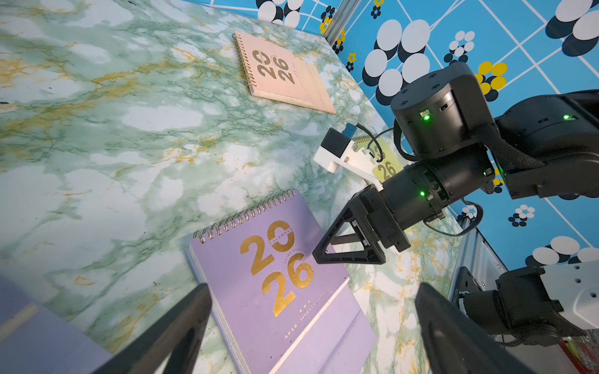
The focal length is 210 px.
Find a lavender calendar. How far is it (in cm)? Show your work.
Position in the image: (273, 291)
Opposite edges: (220, 327), (346, 271)
Apparent size = √((346 - 220)² + (327 - 271)²) = 138 px
Physical size ≈ 16.2 cm
Depth = focal length × physical size / apparent size = 210 × 16.2 / 138 = 24.7 cm
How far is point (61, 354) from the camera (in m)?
0.14
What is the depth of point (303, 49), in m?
0.58
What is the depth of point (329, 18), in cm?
71.8
